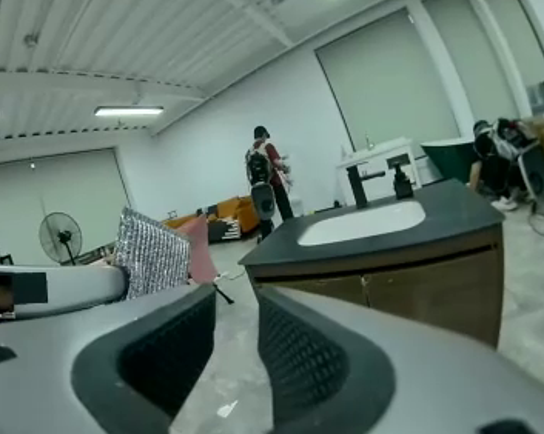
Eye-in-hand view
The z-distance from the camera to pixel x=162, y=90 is 2.91 m.
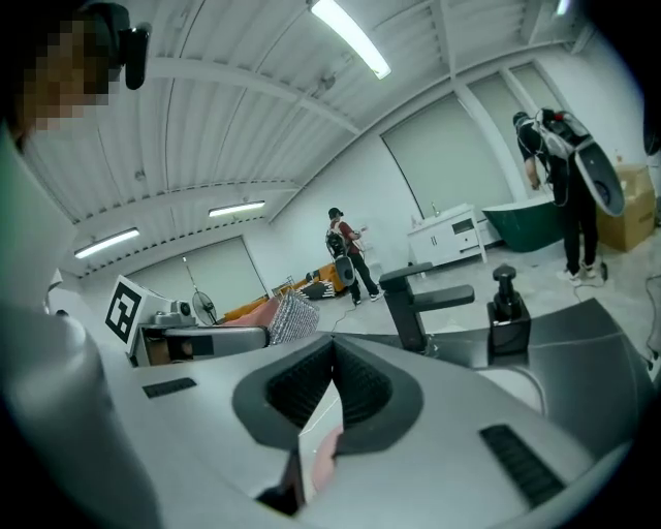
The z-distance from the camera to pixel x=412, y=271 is 0.24 m.
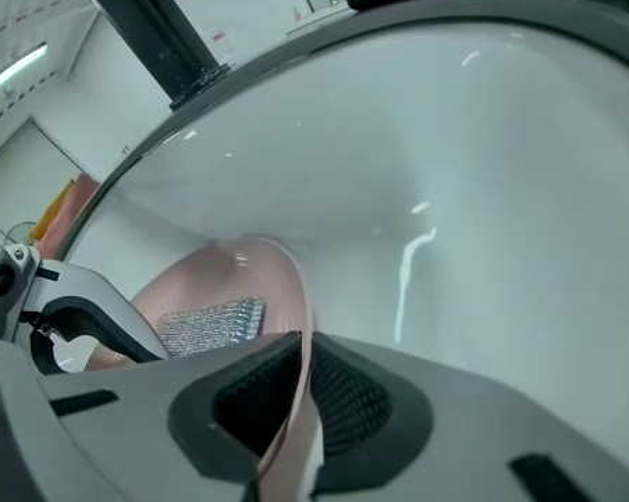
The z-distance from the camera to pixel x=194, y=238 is 0.22 m.
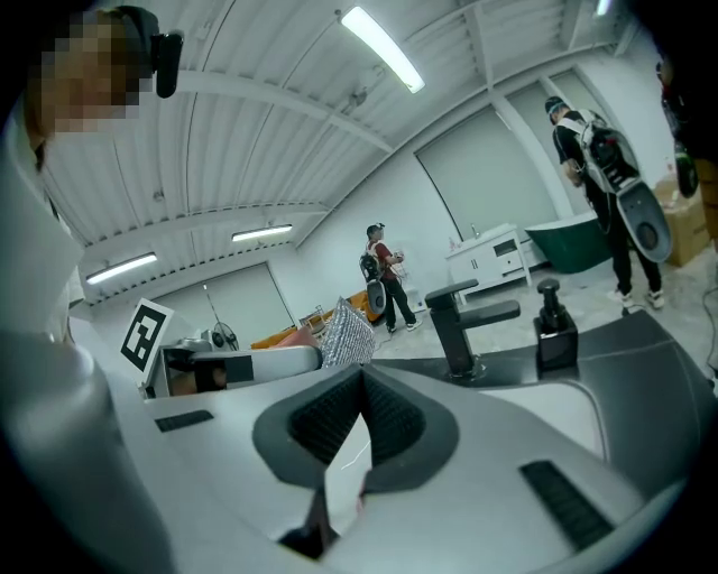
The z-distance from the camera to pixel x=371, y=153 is 2.43 m.
